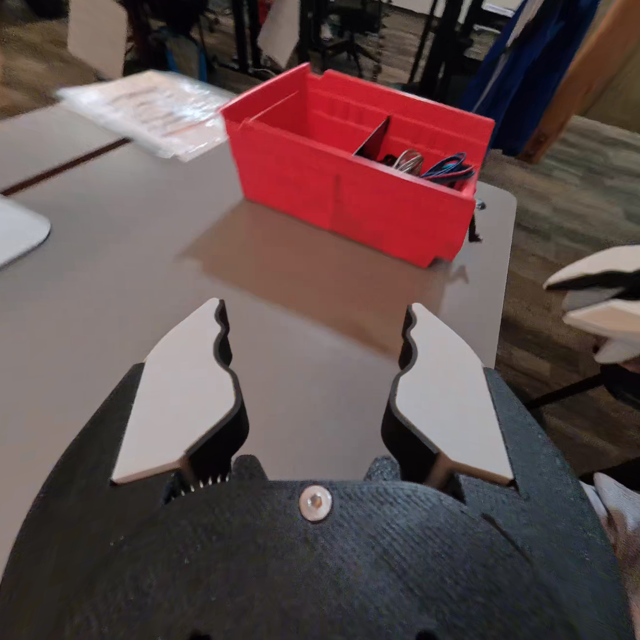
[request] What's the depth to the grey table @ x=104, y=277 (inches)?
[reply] 10.9 in
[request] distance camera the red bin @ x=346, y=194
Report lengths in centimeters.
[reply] 29.6 cm
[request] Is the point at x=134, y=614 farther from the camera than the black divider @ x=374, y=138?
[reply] no
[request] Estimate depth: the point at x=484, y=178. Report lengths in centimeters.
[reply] 196.7 cm
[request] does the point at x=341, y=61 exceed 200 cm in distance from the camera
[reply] yes
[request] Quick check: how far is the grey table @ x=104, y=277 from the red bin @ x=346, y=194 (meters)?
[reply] 0.269 m
